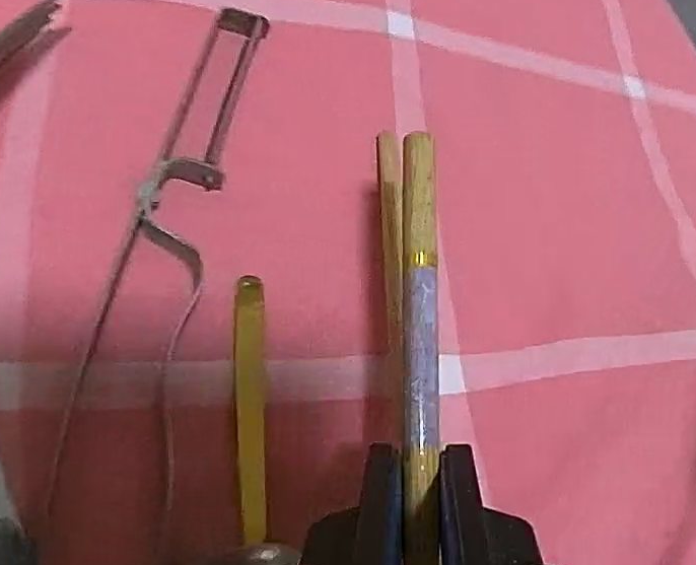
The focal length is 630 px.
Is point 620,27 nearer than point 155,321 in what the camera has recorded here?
No

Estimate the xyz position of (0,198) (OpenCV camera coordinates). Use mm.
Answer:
(-83, -20, 131)

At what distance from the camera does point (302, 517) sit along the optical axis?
0.133 metres

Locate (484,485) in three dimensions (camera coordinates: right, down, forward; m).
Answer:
(0.034, 0.052, 0.152)

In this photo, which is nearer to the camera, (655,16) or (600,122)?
(600,122)

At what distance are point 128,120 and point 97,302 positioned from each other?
4.8cm

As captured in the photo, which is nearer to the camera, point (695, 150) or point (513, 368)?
point (513, 368)

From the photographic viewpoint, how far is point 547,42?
21.7 cm

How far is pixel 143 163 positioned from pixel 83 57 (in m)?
0.037

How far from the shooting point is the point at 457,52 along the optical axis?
0.198 meters

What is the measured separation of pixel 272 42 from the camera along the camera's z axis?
6.78 inches

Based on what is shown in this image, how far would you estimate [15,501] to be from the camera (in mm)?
110

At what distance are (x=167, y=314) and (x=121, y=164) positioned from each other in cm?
4.0

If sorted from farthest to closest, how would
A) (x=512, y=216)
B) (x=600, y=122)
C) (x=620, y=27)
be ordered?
(x=620, y=27), (x=600, y=122), (x=512, y=216)

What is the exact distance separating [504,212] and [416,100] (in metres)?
0.044

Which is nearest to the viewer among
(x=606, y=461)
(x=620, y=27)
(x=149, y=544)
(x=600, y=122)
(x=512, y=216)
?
(x=149, y=544)

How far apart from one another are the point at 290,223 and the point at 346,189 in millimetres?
20

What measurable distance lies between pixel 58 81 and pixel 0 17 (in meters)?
0.029

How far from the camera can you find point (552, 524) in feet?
0.501

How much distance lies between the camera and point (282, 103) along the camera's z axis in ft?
0.553

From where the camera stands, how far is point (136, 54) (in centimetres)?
15.5

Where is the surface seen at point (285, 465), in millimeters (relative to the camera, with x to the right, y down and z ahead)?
(-15, 41, 136)

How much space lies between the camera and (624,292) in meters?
0.190
